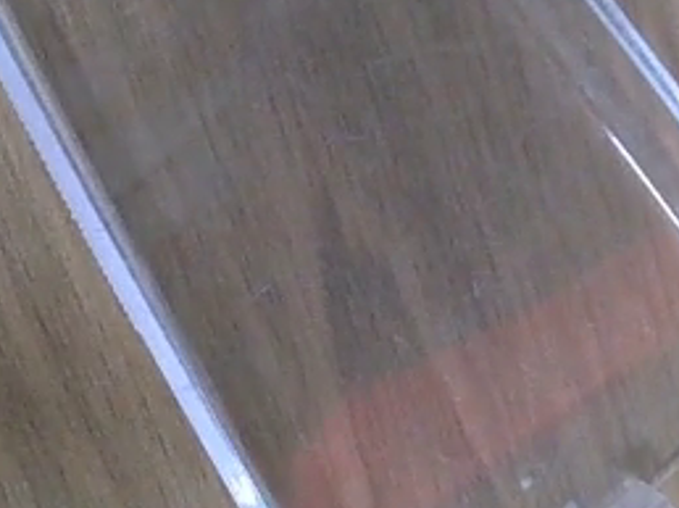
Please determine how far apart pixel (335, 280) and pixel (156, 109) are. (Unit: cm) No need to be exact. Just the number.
3
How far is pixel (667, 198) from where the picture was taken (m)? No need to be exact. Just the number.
0.14
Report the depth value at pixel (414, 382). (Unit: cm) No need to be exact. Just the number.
13
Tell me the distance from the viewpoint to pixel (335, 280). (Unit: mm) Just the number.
122
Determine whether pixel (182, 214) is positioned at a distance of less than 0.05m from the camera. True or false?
False
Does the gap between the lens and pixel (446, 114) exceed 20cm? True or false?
False
